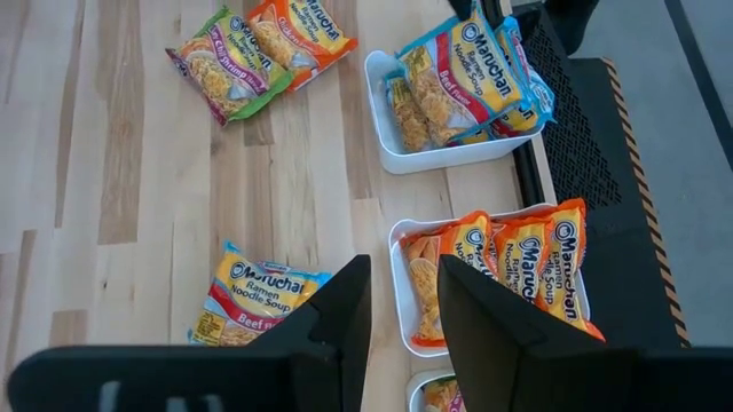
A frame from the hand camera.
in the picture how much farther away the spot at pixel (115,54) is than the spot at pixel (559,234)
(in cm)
13.3 cm

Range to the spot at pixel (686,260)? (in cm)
138.0 cm

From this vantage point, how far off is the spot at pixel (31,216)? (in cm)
44.5 cm

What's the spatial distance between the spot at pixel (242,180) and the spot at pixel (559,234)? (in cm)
37.5 cm

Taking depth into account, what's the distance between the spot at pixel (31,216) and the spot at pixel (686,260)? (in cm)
186.9 cm

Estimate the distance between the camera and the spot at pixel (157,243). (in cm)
44.8 cm

